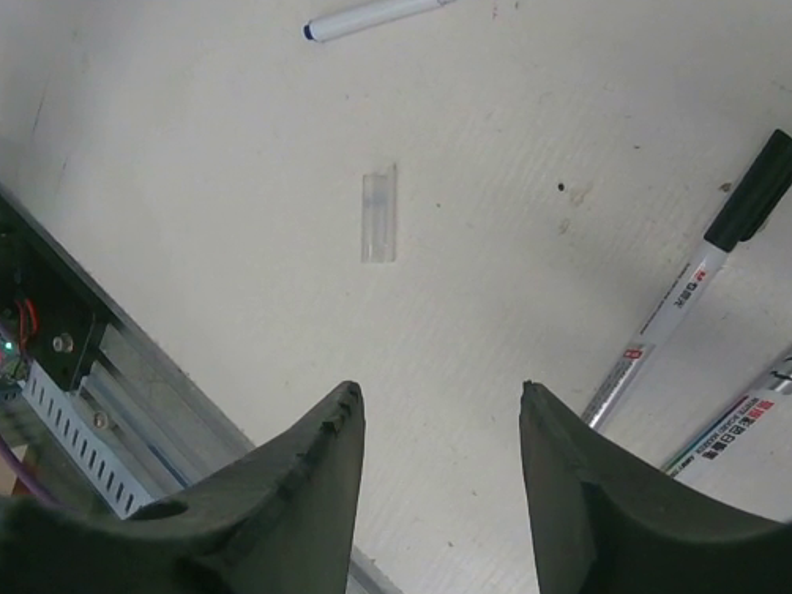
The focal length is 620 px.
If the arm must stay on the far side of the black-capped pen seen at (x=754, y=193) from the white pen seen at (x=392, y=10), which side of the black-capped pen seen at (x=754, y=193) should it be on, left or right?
right

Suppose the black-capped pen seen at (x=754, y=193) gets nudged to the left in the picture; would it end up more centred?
yes

